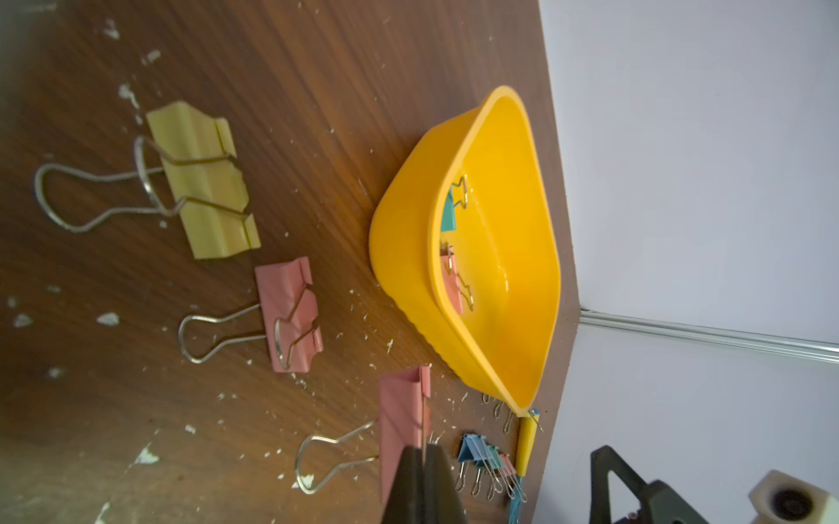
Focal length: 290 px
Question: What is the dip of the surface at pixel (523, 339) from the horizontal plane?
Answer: approximately 85 deg

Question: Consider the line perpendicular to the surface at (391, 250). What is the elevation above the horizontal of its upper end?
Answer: approximately 11 deg

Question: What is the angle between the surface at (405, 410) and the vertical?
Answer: approximately 2 deg

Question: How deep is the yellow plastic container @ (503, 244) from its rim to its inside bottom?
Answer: approximately 67 mm

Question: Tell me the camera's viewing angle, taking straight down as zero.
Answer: approximately 51 deg

